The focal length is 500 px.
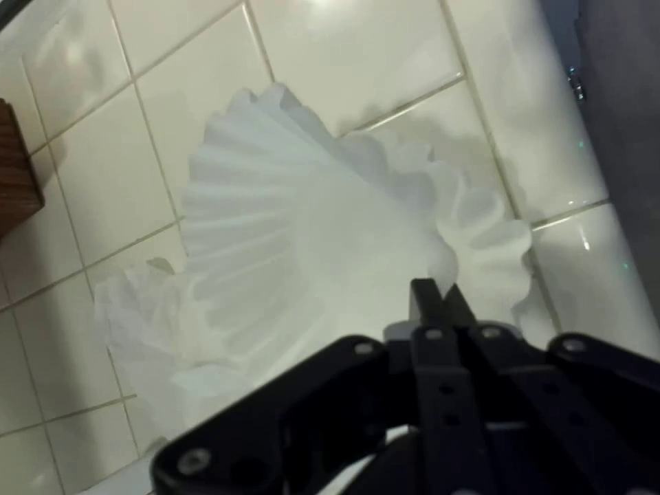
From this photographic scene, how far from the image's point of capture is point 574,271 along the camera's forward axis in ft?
0.817

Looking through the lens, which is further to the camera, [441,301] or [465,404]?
[441,301]

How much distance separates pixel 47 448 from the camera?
486 millimetres

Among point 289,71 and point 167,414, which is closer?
point 289,71

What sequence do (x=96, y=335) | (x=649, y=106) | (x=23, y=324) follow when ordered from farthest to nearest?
(x=649, y=106), (x=23, y=324), (x=96, y=335)

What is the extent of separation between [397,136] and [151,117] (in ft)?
0.662

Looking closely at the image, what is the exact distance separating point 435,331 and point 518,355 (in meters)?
0.021

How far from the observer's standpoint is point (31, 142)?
462 mm

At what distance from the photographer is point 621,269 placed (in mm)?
240

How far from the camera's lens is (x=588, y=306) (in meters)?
0.247

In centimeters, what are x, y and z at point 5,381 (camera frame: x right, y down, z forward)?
(-32.3, 13.3, 51.1)

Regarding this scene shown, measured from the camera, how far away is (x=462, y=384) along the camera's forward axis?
9.9 centimetres

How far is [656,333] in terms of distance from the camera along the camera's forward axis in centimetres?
24.0

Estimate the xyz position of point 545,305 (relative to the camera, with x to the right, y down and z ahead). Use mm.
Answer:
(111, 30, 257)

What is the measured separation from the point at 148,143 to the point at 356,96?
17.8 centimetres

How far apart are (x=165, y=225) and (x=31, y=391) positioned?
0.805 ft

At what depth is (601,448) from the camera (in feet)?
0.257

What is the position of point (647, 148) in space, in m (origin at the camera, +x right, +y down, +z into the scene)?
(0.626, -0.195, 0.978)

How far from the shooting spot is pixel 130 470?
339 millimetres

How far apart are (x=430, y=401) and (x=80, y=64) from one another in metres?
0.436

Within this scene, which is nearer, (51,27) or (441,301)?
(441,301)

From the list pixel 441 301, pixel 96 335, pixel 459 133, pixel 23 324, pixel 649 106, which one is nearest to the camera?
pixel 441 301

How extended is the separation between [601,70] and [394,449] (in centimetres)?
113.6
